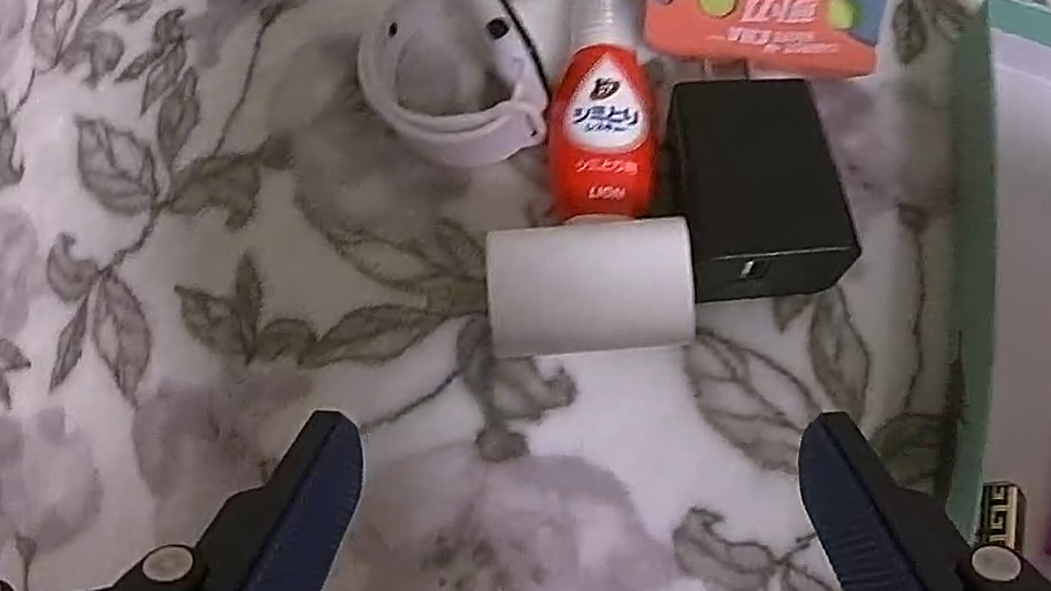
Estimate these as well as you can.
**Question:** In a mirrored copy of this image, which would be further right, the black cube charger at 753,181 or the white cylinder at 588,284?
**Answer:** the white cylinder

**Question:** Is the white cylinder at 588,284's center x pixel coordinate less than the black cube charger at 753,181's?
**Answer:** yes

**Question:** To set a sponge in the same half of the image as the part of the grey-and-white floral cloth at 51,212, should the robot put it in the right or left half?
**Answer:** left

